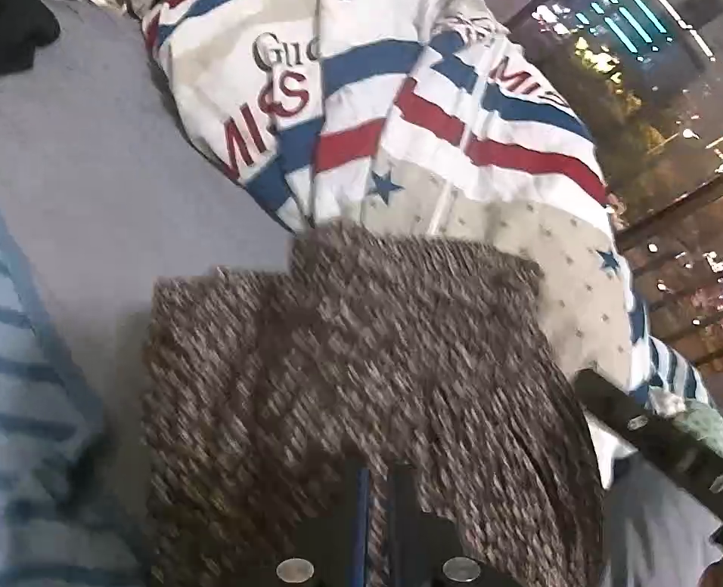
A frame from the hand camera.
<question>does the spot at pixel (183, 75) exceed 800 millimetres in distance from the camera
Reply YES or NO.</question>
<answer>NO</answer>
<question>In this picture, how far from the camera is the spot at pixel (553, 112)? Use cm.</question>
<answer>44.0 centimetres</answer>
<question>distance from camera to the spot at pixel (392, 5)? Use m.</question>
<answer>0.445 metres</answer>
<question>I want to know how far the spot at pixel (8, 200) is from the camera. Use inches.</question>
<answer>12.3 inches</answer>
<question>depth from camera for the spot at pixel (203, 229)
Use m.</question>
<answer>0.412 metres</answer>
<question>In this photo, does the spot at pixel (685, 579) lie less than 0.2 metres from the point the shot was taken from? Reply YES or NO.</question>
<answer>NO</answer>
